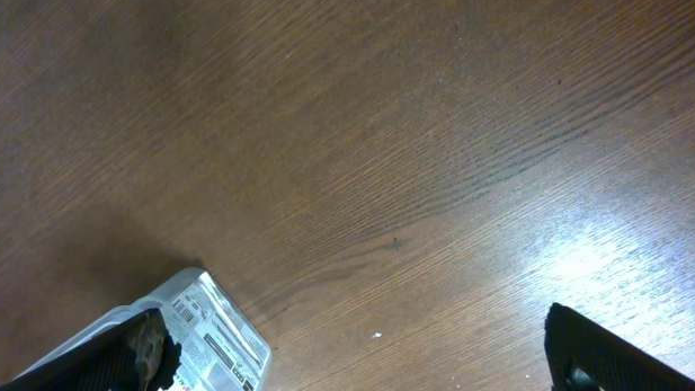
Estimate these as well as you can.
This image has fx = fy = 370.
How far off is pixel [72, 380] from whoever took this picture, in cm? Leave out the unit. 6.0
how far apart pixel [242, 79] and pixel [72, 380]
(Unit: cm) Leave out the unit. 24.9
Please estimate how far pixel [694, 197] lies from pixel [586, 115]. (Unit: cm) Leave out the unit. 10.3
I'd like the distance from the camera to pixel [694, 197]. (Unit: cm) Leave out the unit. 27.2
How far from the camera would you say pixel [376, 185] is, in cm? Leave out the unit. 28.7
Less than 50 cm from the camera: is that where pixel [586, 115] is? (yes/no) yes
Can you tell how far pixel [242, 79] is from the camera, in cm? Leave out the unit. 27.7
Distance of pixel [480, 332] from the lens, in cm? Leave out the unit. 30.8
